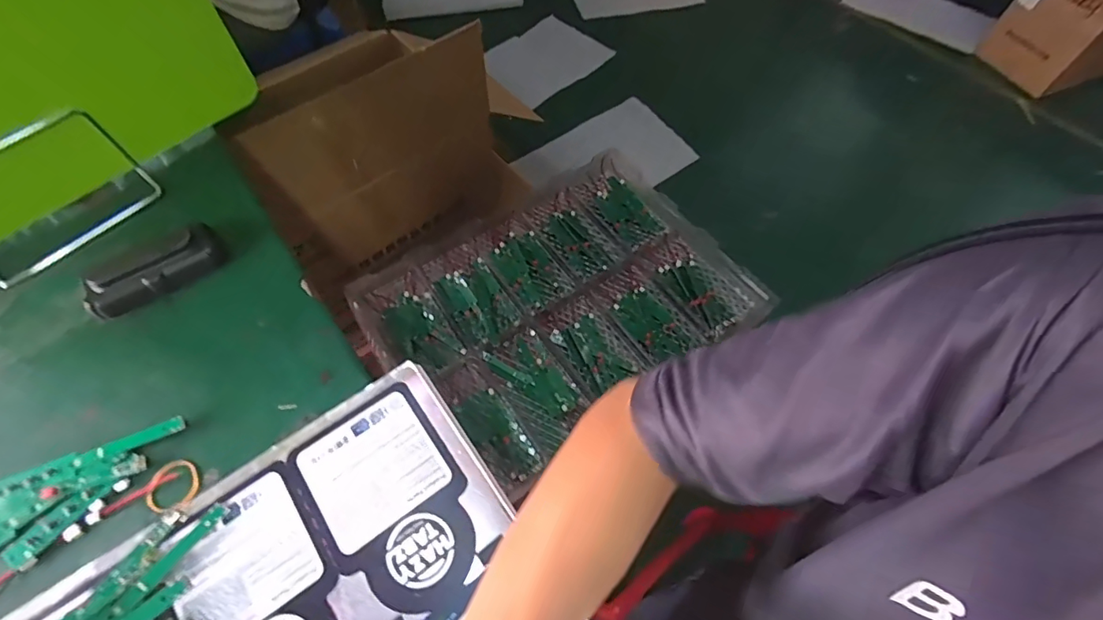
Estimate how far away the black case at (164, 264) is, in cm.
41.5
